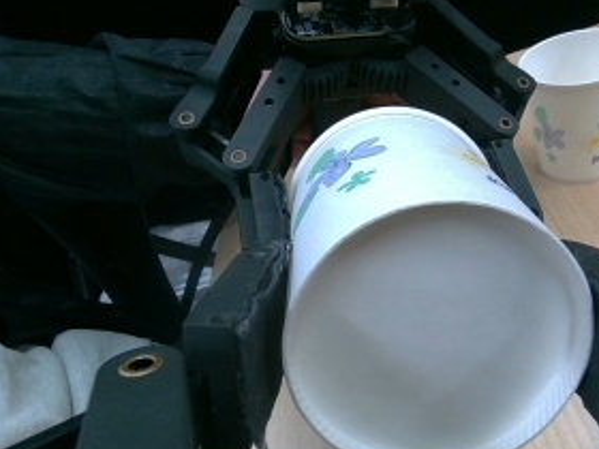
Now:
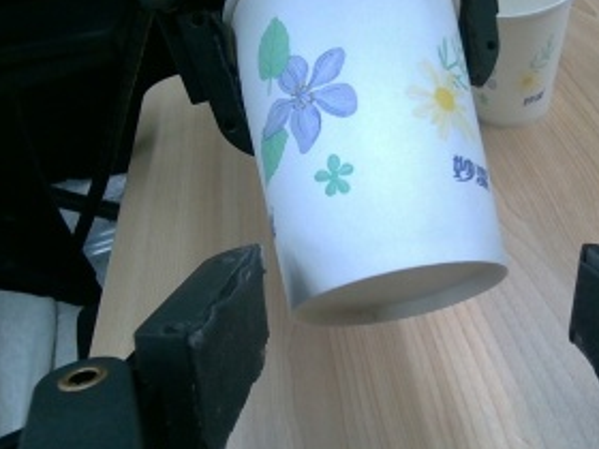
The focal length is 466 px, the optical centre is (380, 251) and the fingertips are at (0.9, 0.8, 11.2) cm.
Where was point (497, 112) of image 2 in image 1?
[566, 169]
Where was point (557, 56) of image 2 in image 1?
out of view
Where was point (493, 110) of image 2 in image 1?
[562, 167]
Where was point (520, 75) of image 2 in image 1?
[588, 136]
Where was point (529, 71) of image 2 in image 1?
[597, 132]
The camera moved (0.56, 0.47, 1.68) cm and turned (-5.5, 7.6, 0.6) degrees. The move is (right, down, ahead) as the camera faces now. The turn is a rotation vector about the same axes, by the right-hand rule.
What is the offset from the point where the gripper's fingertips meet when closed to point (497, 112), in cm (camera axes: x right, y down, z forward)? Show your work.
Match in image 1: (566, 169)
Lens distortion: small, but the parallax is too slight for a reliable depth
Depth: about 30.6 cm
Right of the camera = (x - centre x) * depth / focal length = (497 - 380) * 30.6 / 466 = 7.7 cm
Down from the camera = (y - centre y) * depth / focal length = (112 - 251) * 30.6 / 466 = -9.1 cm
From the fingertips = (right, down, depth) - fingertips = (7.7, -9.1, 30.6) - (0.9, 0.8, 11.2) = (6.8, -9.9, 19.4) cm
Would the fingertips close on that exact spot? no
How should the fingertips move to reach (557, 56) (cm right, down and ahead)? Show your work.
Match in image 1: out of view, so can't triangulate
Depth: about 28.4 cm
Right of the camera = (x - centre x) * depth / focal length = (557 - 380) * 28.4 / 466 = 10.8 cm
Down from the camera = (y - centre y) * depth / focal length = (56 - 251) * 28.4 / 466 = -11.9 cm
From the fingertips = (right, down, depth) - fingertips = (10.8, -11.9, 28.4) - (0.9, 0.8, 11.2) = (9.9, -12.7, 17.2) cm
Would the fingertips close on that exact spot? no
